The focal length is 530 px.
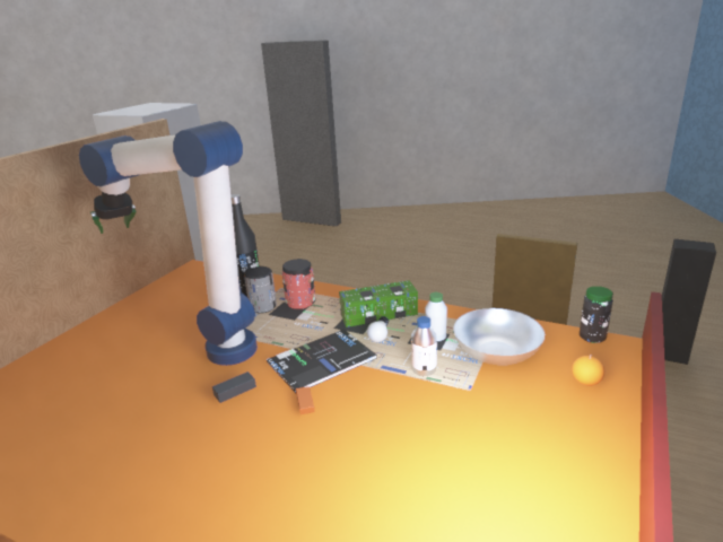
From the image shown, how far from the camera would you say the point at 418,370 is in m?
1.150

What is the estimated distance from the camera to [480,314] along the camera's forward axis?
1279 millimetres

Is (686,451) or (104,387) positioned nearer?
(104,387)

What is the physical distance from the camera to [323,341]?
1.278 metres

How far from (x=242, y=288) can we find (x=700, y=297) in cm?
191.9

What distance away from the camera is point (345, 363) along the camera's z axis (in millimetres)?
1194

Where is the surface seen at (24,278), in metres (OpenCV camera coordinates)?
(-0.811, 0.018, 1.282)

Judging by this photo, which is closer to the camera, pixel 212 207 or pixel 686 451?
pixel 212 207

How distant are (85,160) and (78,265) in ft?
1.275

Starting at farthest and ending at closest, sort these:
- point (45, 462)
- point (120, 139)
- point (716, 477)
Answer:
point (716, 477), point (120, 139), point (45, 462)

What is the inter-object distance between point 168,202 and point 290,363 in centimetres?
76.2

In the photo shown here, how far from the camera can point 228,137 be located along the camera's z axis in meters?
1.033

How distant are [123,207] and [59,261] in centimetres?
26.4

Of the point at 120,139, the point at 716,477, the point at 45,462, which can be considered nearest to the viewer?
the point at 45,462

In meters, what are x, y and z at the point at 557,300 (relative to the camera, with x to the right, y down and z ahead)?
(0.928, 0.142, 2.522)

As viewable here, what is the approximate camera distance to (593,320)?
120.1 centimetres

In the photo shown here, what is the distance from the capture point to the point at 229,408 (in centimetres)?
108.8

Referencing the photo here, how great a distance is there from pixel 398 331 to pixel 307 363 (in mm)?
249

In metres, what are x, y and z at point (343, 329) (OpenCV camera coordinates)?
(-0.044, 0.145, 1.325)

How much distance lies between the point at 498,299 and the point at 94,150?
202.3 centimetres

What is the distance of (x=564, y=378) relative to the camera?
111.9cm

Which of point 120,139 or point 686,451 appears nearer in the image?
point 120,139

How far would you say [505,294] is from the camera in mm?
2625
